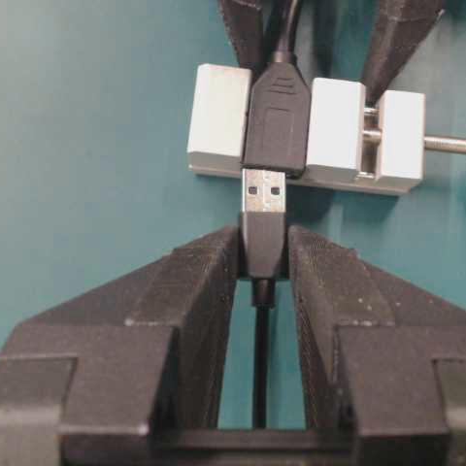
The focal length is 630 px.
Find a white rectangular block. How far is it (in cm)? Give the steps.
Pixel: (399, 170)
Opposite edges: (398, 189), (403, 92)
Apparent size = √((403 − 398)² + (189 − 92)²) = 97 px
Real size ≈ 2.6 cm
Distance = focal length × real size / apparent size = 630 × 2.6 / 97 = 16.9 cm
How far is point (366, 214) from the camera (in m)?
0.187
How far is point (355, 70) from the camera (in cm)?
19.1
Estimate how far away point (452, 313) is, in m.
0.093
